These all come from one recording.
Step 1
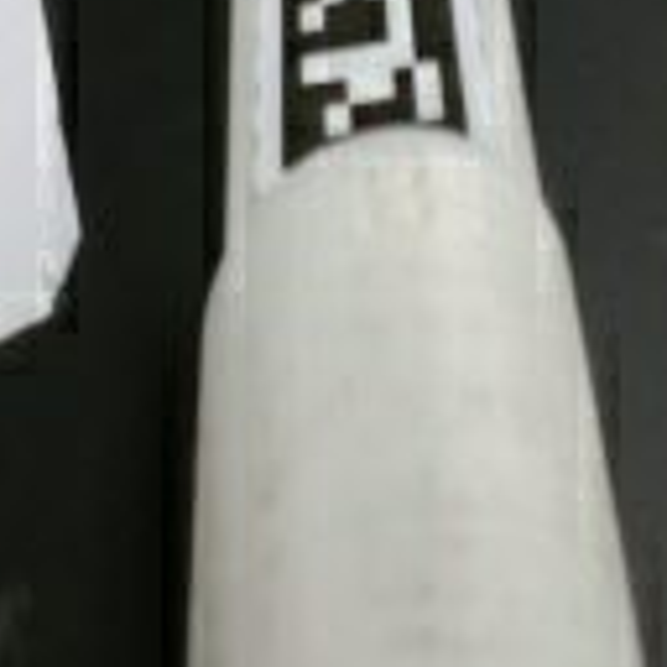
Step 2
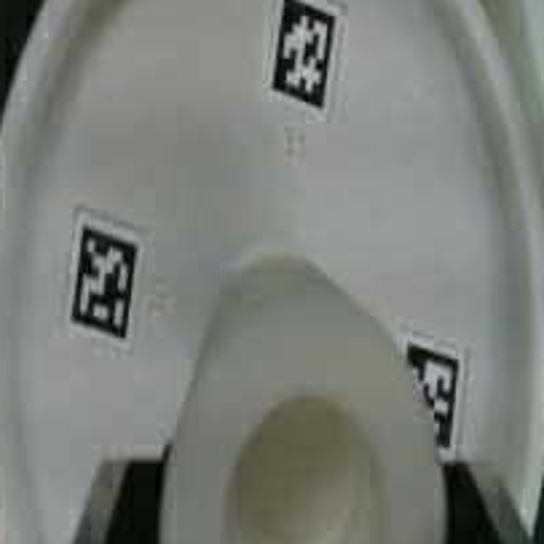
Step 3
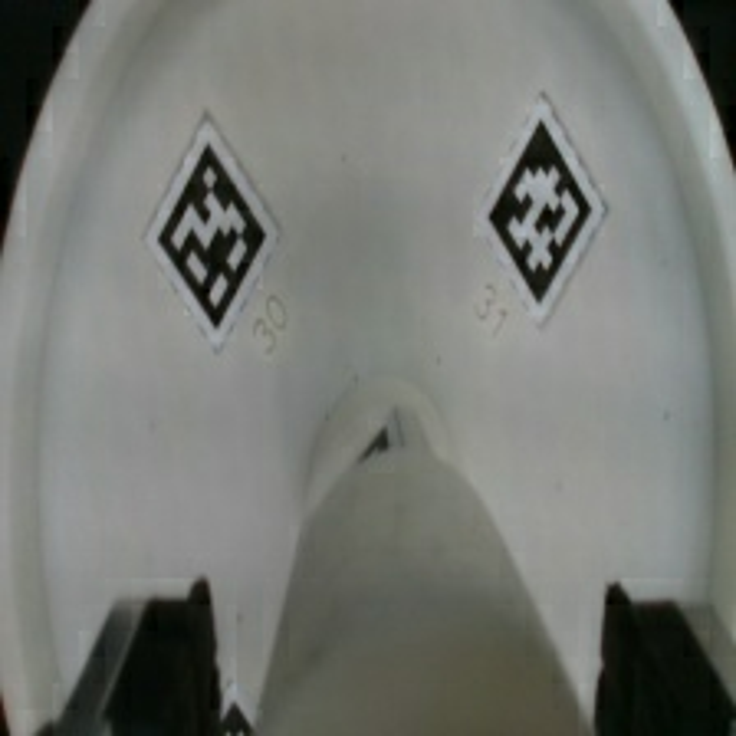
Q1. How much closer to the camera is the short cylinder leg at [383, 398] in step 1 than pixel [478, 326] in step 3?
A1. 7.5 cm.

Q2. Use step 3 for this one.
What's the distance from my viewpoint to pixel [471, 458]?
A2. 14.4 cm.

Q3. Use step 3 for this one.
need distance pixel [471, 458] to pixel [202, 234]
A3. 8.0 cm.

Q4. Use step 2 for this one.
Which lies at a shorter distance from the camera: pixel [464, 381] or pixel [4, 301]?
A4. Pixel [4, 301].

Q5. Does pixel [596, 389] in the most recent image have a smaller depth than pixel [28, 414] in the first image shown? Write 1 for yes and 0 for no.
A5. 0

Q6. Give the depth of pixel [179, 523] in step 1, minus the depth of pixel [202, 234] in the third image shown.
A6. -2.8 cm.

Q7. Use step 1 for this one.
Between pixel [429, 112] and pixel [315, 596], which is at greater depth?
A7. Pixel [429, 112].

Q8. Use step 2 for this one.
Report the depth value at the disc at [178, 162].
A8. 15.5 cm.

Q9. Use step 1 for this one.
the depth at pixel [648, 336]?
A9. 12.0 cm.

